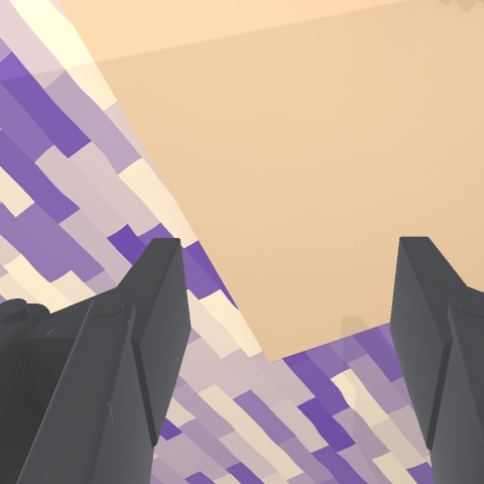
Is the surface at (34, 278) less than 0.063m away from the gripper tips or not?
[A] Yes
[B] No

[B]

